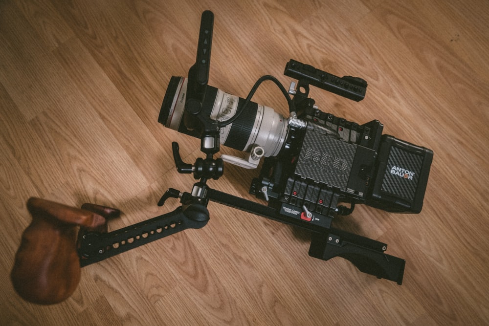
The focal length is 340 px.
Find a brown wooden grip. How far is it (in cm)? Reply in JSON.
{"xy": [54, 249], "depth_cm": 44.4}
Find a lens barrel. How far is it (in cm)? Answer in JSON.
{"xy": [223, 110], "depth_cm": 52.5}
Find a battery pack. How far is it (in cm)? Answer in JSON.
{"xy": [400, 176], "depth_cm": 54.8}
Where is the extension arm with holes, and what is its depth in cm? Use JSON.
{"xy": [139, 233], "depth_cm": 48.2}
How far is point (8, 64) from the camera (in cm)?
64.6
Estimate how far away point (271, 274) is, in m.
0.64
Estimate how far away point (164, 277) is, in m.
0.62
